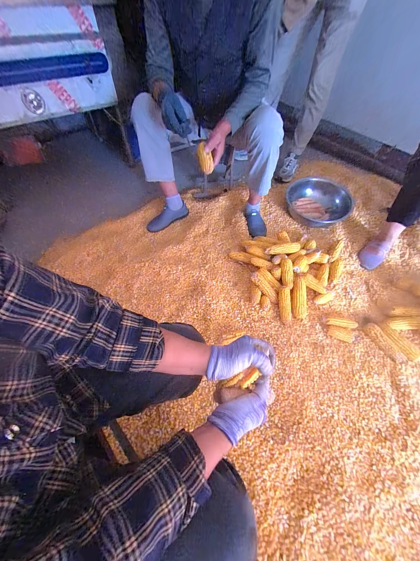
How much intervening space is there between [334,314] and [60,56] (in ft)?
6.490

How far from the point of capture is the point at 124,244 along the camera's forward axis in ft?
3.673

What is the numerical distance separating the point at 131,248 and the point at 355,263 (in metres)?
1.127

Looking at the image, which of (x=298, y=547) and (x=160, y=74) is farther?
(x=160, y=74)

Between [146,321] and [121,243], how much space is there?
891mm

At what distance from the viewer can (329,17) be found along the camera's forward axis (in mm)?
1233

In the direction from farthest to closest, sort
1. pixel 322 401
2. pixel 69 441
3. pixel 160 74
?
pixel 160 74
pixel 322 401
pixel 69 441

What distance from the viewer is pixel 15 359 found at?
21.2 cm

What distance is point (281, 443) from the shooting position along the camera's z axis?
55.7cm

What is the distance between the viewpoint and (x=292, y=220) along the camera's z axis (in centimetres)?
125.9

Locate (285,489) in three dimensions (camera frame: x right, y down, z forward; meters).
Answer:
(0.204, 0.573, 0.515)

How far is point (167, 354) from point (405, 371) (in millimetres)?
852

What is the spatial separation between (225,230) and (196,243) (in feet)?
0.655

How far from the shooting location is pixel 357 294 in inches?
35.58

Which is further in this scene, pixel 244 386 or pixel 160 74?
pixel 160 74

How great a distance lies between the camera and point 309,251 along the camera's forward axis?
1021mm

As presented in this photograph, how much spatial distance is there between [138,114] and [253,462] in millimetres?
1529

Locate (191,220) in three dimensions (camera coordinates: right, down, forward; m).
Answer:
(-0.117, -0.351, 1.297)

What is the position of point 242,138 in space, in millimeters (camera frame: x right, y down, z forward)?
(159, -684, 1083)

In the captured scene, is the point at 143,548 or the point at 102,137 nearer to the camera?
the point at 143,548

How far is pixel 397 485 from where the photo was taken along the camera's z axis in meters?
0.506

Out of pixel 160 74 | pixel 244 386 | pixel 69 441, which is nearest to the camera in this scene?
pixel 69 441

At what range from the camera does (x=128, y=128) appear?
1506 millimetres
